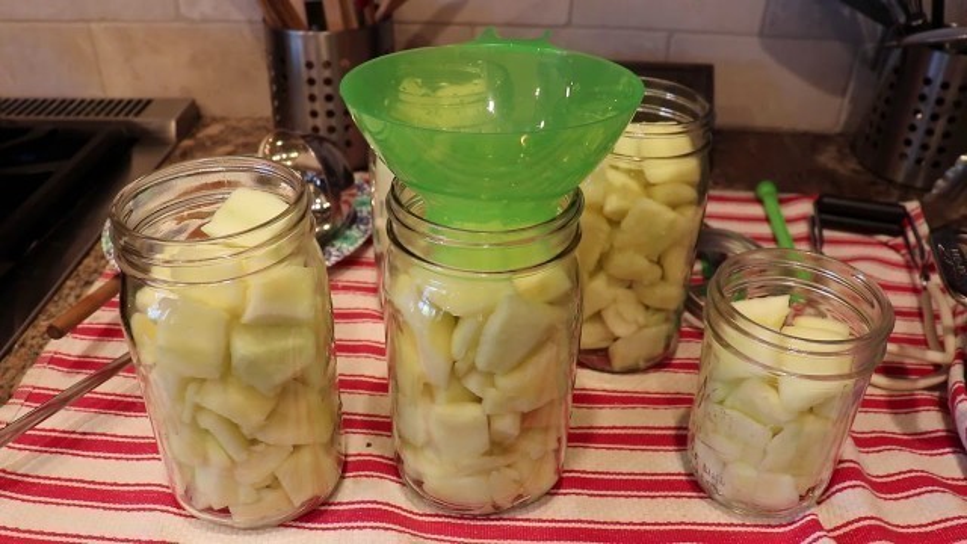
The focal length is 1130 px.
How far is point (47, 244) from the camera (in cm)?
76.1
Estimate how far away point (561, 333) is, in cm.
54.2
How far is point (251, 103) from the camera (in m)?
0.979
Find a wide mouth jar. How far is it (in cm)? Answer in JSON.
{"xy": [781, 375], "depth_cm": 53.7}
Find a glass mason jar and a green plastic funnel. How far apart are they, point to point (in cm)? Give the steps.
Glass mason jar: at (231, 336), depth ≈ 50.7 cm
Green plastic funnel: at (491, 124), depth ≈ 55.1 cm
Offset across the image ≈ 15.4 cm
Depth offset = 55.1 - 50.7 = 4.4 cm
Distance = √(offset across the image² + depth offset²) = √(15.4² + 4.4²) = 16.0 cm
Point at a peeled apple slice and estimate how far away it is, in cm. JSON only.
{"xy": [245, 216], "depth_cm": 53.6}
